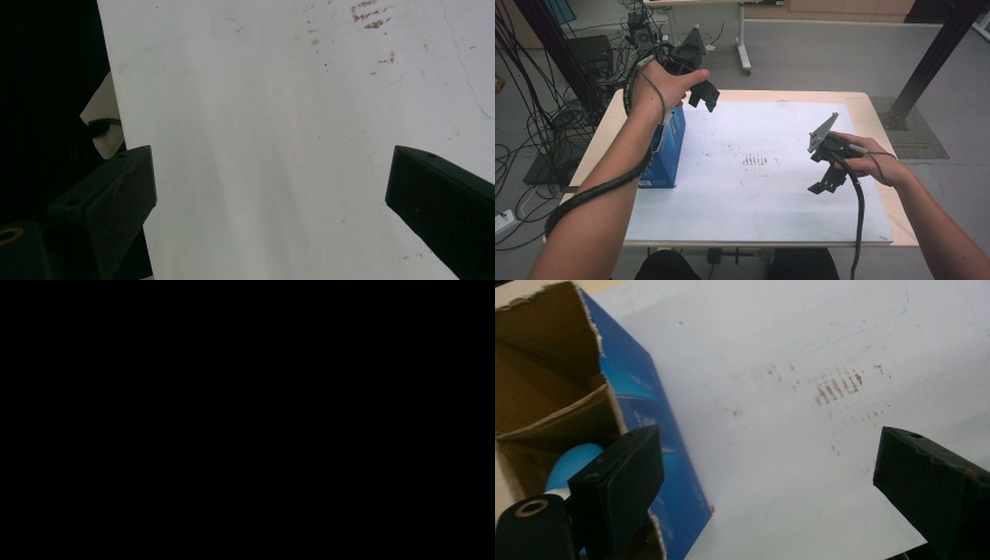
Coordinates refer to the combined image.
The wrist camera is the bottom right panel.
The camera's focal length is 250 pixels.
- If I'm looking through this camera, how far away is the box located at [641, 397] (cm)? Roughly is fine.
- 26 cm, roughly.
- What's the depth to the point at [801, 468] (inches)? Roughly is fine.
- Its depth is about 14 in.
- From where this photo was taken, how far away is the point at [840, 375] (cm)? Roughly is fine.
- About 36 cm.
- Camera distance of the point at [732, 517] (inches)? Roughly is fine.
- Maybe 14 in.
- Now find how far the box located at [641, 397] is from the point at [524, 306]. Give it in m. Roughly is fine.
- About 0.12 m apart.
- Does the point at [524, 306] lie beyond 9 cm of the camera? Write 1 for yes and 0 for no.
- 1
